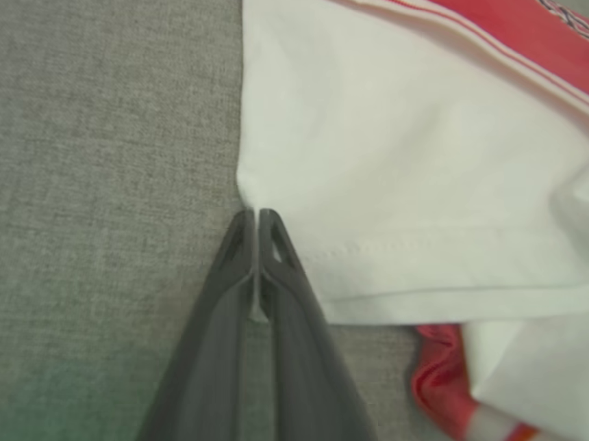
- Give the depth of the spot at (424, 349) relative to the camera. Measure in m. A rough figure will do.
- around 0.11 metres
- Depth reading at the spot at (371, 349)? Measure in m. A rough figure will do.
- around 0.10 metres
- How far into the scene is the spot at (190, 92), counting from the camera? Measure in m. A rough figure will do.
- around 0.10 metres
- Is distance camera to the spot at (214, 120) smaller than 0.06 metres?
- no
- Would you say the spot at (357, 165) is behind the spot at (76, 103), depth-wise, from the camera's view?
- yes
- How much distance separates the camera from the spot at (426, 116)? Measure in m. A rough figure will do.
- around 0.13 metres
